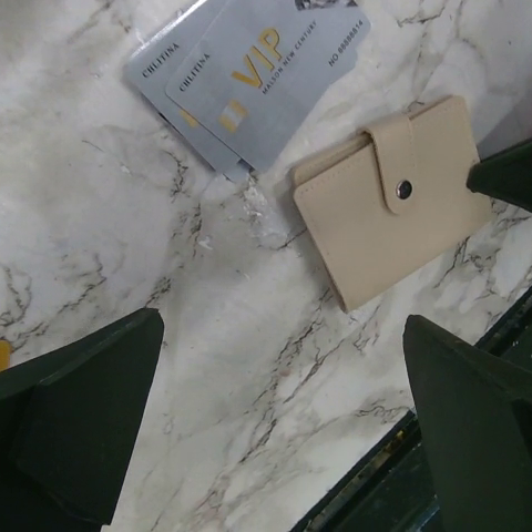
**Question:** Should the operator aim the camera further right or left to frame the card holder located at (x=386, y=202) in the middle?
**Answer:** right

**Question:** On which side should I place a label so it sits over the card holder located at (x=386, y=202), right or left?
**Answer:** right

